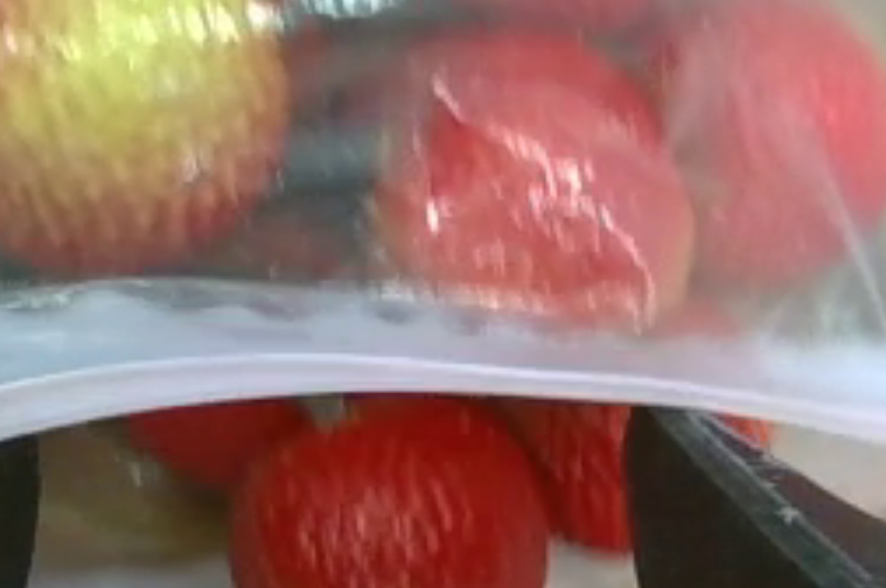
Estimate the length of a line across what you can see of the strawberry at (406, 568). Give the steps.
Real size ≈ 3.8 cm
Endpoints: (232, 568), (548, 568)
Size in pixels = 548 - 232 = 316 px
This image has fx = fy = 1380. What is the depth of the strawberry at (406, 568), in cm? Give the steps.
Depth = focal length * real size / size in pixels = 1380 * 3.8 / 316 = 16.6 cm
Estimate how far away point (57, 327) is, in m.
0.134
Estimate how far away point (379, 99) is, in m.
0.146
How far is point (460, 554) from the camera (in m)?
0.161
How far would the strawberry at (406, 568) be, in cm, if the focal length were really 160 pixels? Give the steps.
Depth = focal length * real size / size in pixels = 160 * 3.8 / 316 = 1.9 cm
